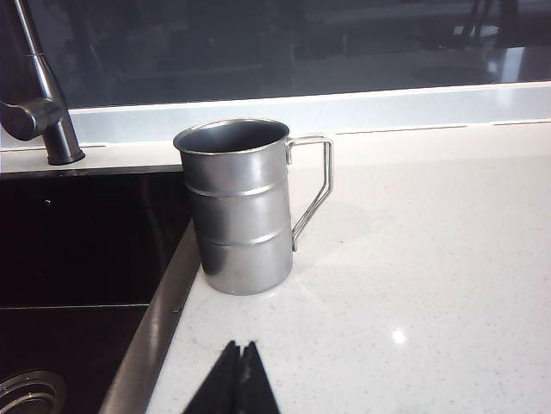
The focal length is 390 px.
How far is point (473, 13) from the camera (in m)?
0.532
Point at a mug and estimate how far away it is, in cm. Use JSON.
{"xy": [244, 208], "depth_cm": 24.2}
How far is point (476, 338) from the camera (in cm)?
22.8
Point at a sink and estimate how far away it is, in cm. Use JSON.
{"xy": [77, 250], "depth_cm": 50.4}
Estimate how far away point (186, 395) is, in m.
0.205
